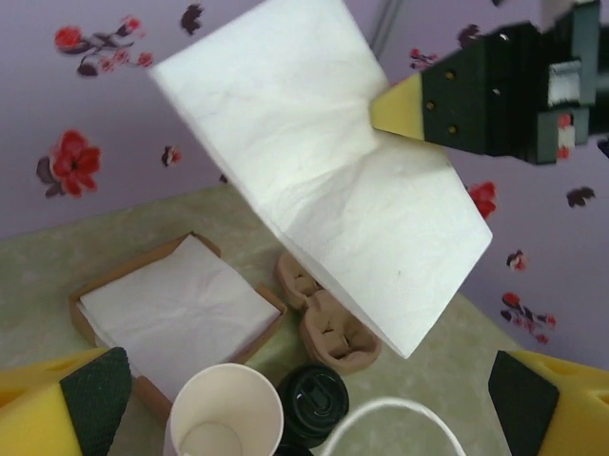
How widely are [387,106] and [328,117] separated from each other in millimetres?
35

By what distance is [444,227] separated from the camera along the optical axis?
0.218 m

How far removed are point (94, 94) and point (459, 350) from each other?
0.705 m

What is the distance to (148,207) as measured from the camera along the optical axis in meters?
0.692

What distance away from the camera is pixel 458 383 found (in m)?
0.604

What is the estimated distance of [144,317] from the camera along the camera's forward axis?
503mm

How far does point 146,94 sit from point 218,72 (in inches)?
17.17

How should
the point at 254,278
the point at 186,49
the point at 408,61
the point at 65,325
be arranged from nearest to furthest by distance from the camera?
1. the point at 186,49
2. the point at 65,325
3. the point at 254,278
4. the point at 408,61

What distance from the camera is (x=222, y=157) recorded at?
0.192 metres

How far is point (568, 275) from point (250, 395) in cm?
63.4

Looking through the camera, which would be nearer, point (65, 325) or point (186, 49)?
point (186, 49)

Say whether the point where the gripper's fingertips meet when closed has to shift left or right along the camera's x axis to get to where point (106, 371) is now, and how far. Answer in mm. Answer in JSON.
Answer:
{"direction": "left", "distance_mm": 46}

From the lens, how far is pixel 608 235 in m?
0.616

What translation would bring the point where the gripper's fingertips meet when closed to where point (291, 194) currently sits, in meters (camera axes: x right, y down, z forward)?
(-0.008, -0.048, 0.107)

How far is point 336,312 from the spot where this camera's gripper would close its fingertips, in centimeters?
48.4

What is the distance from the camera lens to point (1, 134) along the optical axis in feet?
1.548

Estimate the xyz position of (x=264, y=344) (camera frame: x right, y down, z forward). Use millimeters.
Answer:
(-59, 171, 547)

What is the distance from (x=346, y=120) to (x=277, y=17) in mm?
67

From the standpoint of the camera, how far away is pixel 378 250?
7.85 inches

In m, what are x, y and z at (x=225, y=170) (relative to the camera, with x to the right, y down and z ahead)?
(-0.041, -0.030, 0.194)

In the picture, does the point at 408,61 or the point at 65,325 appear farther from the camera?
the point at 408,61

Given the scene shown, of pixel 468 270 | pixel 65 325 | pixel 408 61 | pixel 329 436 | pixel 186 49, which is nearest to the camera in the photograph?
pixel 186 49

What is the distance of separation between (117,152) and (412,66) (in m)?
0.597

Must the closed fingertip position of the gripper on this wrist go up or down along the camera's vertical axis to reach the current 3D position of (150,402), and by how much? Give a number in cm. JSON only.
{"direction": "down", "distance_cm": 17.2}

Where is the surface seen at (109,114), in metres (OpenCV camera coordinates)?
(-0.286, -0.167, 0.545)

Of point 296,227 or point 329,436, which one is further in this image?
point 329,436

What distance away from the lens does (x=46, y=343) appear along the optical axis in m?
0.473
